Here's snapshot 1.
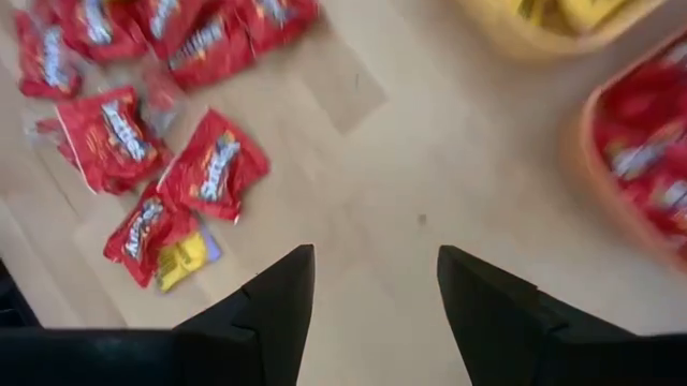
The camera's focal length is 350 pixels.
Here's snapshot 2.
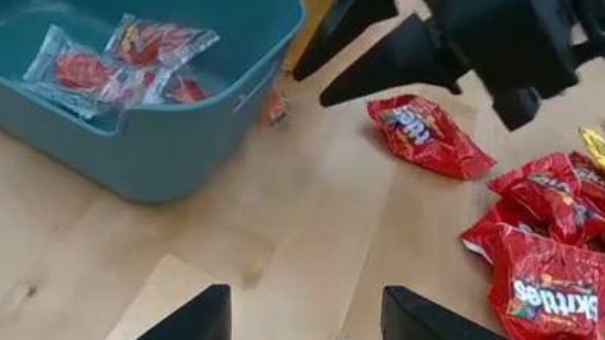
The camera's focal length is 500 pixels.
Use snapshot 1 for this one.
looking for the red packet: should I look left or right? left
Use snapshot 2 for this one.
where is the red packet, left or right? right
